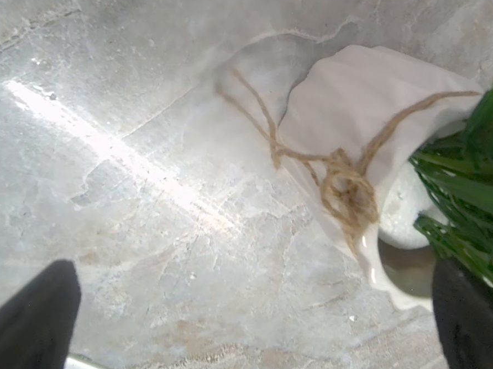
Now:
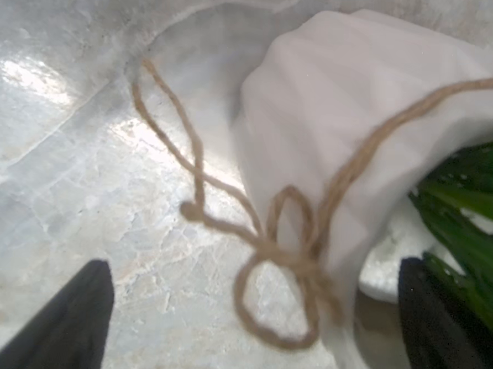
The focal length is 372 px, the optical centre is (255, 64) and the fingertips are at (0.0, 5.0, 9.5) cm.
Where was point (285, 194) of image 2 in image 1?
[337, 153]
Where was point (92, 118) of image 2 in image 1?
[184, 108]
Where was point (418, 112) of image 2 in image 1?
[421, 106]
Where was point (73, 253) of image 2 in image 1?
[154, 211]
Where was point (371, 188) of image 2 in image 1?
[393, 147]
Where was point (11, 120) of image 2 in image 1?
[131, 103]
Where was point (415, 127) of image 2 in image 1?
[420, 114]
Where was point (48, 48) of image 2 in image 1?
[164, 54]
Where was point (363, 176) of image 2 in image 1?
[388, 141]
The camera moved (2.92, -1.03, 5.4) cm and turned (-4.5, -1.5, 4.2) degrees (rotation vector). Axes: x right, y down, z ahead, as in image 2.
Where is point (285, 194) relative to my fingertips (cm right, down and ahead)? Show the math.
Match in image 1: (337, 153)
Lens distortion: small
Without the rotation = (337, 153) rotated by (4.5, 1.5, -4.2) degrees = (351, 117)
Parallax in y = 117 - 194 = -77 px
Pixels from centre = 117 - 64 = 53 px
Depth = (focal length × move down - pixels from centre × move ahead) / parallax = (372 × (-1.03) - 53 × 5.4) / (-77) = (-383.16 - 286.2) / (-77) = -669.36 / (-77) = 8.7 cm
Right of the camera = (x - centre x) × depth / focal length = (285 - 255) × 8.7 / 372 = 0.7 cm
Down from the camera = (y - centre y) × depth / focal length = (194 - 64) × 8.7 / 372 = 3.0 cm
From the fingertips = (right, down, depth) - fingertips = (0.7, 3.0, 8.7) - (0.0, 5.0, 9.5) = (0.7, -2.0, -0.8) cm
Would closing now pinch that exact spot? no
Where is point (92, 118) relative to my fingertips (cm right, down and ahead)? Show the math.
Match in image 1: (184, 108)
Lens distortion: small
Without the rotation = (184, 108) rotated by (4.5, 1.5, -4.2) degrees = (197, 83)
Parallax in x = 197 - 92 = 105 px
Pixels from centre = 197 - 255 = -58 px
Depth = (focal length × move right - pixels from centre × move ahead) / parallax = (372 × 2.92 - (-58) × 5.4) / 105 = (1086.24 - (-313.2)) / 105 = 1399.44 / 105 = 13.3 cm
Right of the camera = (x - centre x) × depth / focal length = (92 - 255) × 13.3 / 372 = -5.8 cm
Down from the camera = (y - centre y) × depth / focal length = (118 - 64) × 13.3 / 372 = 1.9 cm
From the fingertips = (right, down, depth) - fingertips = (-5.8, 1.9, 13.3) - (0.0, 5.0, 9.5) = (-5.8, -3.1, 3.8) cm
Would closing now pinch that exact spot? no
